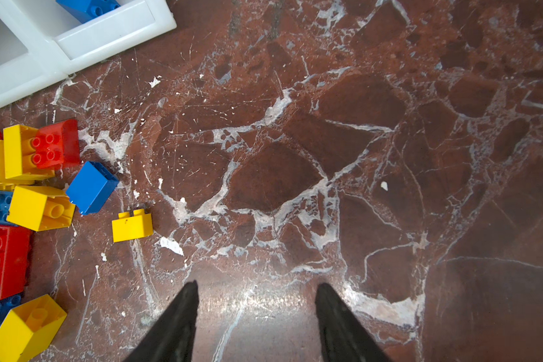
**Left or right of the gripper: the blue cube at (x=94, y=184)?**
left

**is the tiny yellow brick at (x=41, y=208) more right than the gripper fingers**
no

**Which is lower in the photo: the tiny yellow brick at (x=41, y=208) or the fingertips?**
the fingertips

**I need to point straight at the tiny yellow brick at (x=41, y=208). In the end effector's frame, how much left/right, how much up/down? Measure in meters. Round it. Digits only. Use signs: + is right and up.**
-0.20, -0.04

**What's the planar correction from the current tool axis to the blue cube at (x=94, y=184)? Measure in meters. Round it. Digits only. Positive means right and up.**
-0.15, -0.03

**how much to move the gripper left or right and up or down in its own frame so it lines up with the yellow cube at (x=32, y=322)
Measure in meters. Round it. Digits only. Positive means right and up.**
-0.20, -0.13

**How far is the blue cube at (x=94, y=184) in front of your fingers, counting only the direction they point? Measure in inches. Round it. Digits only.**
5

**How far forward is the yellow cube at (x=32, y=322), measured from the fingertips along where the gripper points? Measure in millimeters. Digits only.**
62

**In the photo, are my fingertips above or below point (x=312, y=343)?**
above

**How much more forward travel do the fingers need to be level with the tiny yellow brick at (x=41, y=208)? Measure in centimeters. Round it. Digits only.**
11

